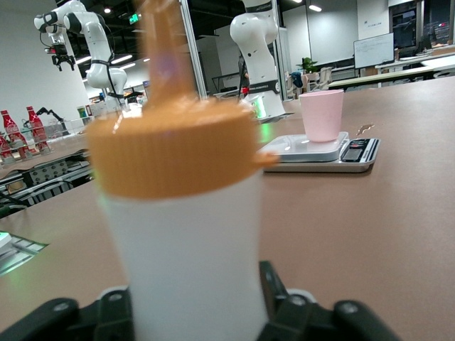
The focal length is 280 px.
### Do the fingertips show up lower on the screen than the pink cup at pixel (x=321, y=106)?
Yes.

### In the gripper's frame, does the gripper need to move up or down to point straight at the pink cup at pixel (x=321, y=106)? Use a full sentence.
In the gripper frame, pointing straight at the pink cup at pixel (x=321, y=106) requires the gripper to move up.

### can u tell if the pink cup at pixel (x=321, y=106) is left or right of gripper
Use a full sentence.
In this image, the pink cup at pixel (x=321, y=106) sits on the gripper's right.

